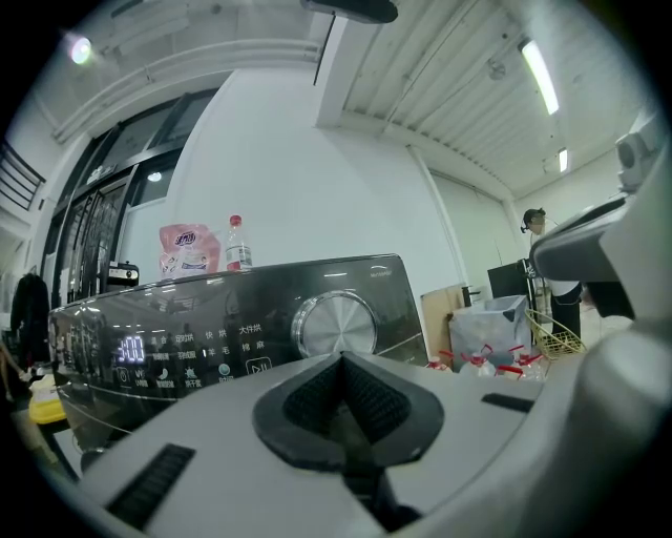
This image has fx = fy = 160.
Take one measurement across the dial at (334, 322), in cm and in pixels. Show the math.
Actual size ≈ 5.8 cm
Opposite edges: (292, 325), (374, 320)
Apparent size = √((374 − 292)² + (325 − 320)²) = 82 px
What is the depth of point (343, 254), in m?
1.01
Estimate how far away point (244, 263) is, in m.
0.35
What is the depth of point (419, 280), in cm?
117.0
